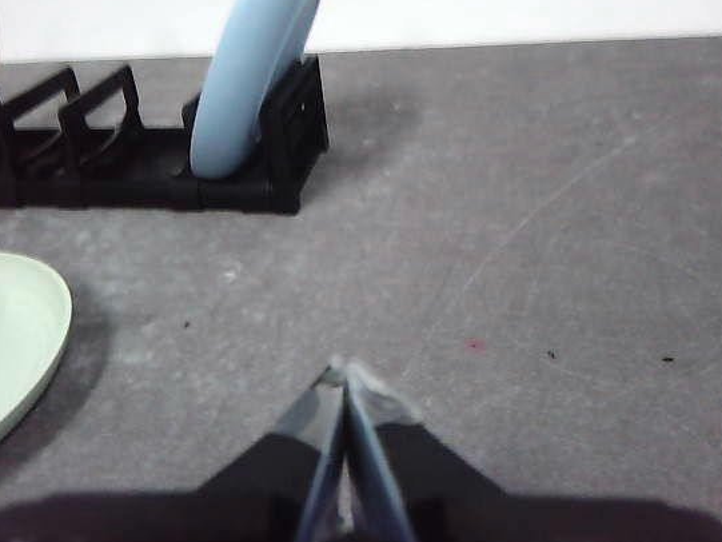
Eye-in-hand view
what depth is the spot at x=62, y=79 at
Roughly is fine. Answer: 51 cm
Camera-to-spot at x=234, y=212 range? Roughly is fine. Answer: 43 cm
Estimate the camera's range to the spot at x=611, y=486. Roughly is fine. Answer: 24 cm
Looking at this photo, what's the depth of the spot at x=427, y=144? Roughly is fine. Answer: 50 cm
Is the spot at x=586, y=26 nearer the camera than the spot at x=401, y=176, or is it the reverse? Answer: The spot at x=401, y=176
